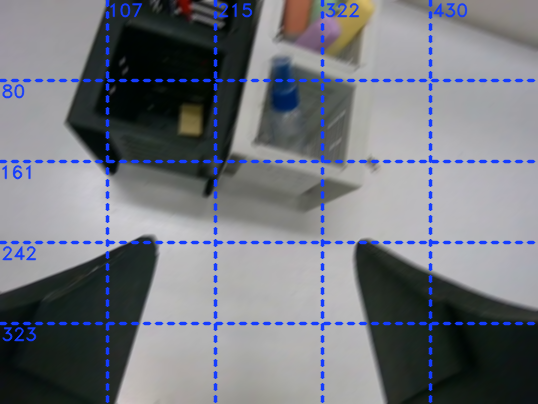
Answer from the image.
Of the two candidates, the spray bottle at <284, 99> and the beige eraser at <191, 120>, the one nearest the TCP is the spray bottle.
